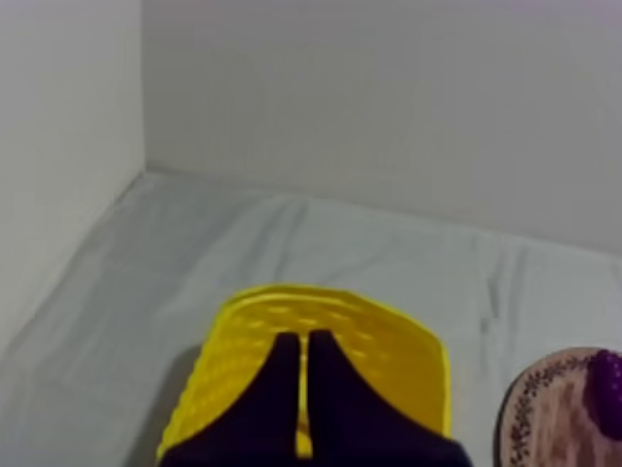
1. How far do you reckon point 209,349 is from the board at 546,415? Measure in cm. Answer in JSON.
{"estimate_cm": 34}
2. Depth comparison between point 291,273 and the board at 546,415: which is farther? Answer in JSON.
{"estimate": "point 291,273"}
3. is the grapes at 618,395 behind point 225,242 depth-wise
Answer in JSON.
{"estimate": false}
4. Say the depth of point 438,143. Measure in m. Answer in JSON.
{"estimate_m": 0.64}
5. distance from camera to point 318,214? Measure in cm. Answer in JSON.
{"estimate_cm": 68}
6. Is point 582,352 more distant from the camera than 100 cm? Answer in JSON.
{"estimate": false}
